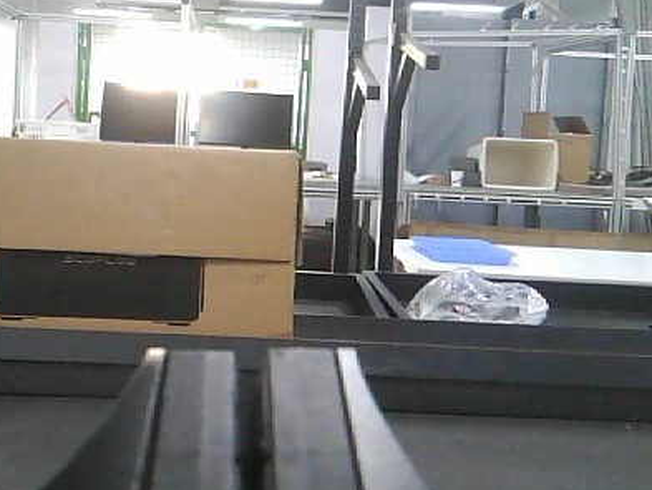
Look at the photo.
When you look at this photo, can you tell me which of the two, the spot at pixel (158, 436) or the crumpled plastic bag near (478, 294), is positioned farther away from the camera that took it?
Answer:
the crumpled plastic bag near (478, 294)
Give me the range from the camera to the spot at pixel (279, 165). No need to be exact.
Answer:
around 98 centimeters
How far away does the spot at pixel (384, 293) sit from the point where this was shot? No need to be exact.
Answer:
around 184 centimeters
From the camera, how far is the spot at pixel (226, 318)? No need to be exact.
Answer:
around 100 centimeters
